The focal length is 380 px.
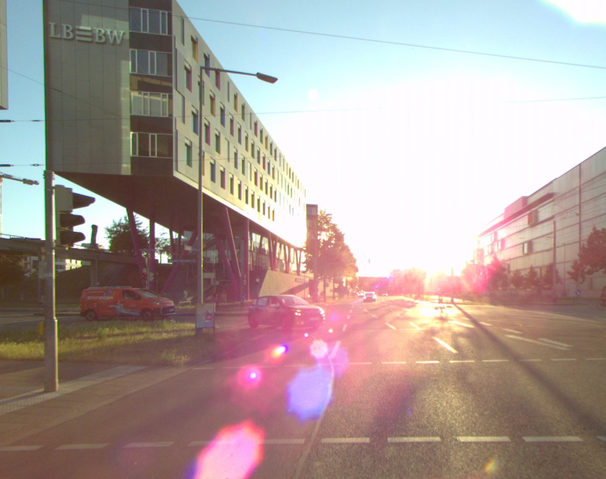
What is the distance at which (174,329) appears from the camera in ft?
56.1

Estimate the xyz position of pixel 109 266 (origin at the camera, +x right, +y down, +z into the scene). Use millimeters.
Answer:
(-32440, 5239, 72043)

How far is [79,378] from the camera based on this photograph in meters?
7.98

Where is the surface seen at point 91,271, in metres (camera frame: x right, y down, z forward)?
(-35.00, 6.13, 71.61)

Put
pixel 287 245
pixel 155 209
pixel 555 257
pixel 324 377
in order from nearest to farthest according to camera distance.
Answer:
pixel 324 377, pixel 555 257, pixel 155 209, pixel 287 245

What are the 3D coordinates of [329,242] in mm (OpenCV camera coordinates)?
(3852, 536, 52732)

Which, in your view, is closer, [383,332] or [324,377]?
[324,377]

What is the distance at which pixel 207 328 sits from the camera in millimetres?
13943

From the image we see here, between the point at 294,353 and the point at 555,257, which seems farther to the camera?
the point at 555,257

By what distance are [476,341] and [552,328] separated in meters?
4.65

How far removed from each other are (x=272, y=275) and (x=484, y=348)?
58705 millimetres

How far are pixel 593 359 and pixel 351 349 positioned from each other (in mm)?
5867

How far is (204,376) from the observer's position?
8.01 metres

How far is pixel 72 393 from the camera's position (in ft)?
22.7

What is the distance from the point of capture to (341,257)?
175 feet

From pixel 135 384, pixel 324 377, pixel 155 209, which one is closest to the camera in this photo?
pixel 324 377

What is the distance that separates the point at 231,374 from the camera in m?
8.14

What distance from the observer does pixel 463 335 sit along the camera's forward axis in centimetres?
1180

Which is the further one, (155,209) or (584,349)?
(155,209)

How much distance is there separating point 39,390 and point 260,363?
13.5 ft

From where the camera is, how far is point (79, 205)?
678 cm

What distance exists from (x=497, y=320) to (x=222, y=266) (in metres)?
51.5

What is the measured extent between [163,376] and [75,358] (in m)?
2.88
